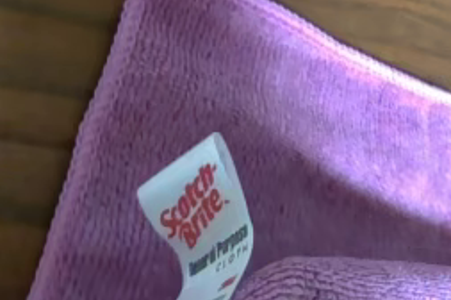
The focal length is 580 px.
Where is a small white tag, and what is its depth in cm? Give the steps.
Position in the image: (198, 227)
Edge pixels: (157, 234), (251, 222)
Size in pixels = sqrt((251 - 157)^2 + (234 - 222)^2) = 95 px
Actual size ≈ 2.4 cm
Distance = focal length * actual size / size in pixels = 580 * 2.4 / 95 = 14.7 cm
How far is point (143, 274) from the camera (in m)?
0.136
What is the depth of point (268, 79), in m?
0.162
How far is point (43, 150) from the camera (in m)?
0.129
